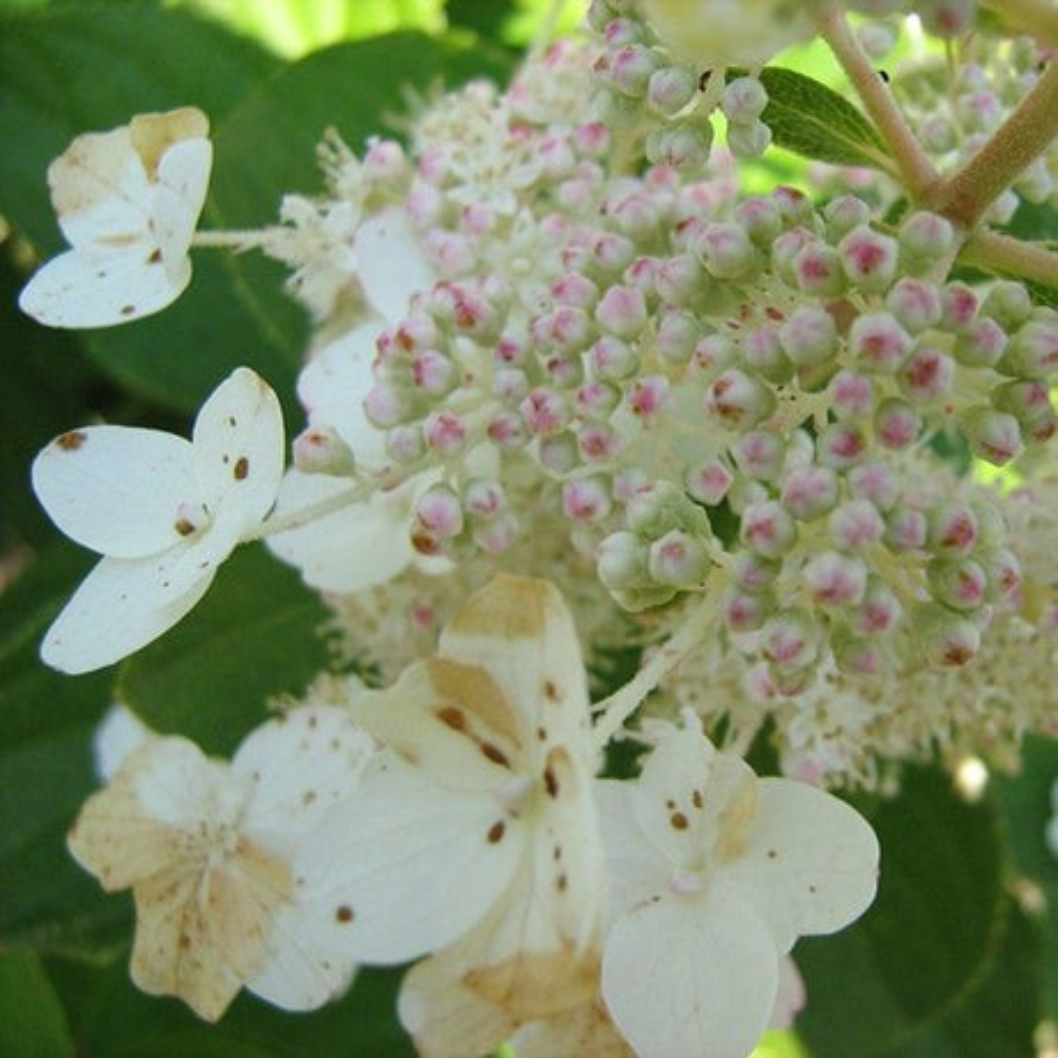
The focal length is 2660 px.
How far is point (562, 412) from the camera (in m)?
0.21
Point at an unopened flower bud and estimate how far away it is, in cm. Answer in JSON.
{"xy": [944, 635], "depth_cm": 19.7}
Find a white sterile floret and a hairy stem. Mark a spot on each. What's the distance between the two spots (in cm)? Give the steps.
White sterile floret: at (339, 405), depth: about 23.6 cm
Hairy stem: at (654, 670), depth: about 20.0 cm
Gap across the image: about 3.4 cm
Depth gap = 23.6 - 20.0 = 3.6 cm
Total distance = sqrt(gap across the image^2 + depth gap^2) = sqrt(3.4^2 + 3.6^2) = 5.0 cm
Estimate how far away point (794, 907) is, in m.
0.20
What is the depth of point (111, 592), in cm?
21.1
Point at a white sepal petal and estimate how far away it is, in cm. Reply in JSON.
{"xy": [415, 861], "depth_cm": 19.8}
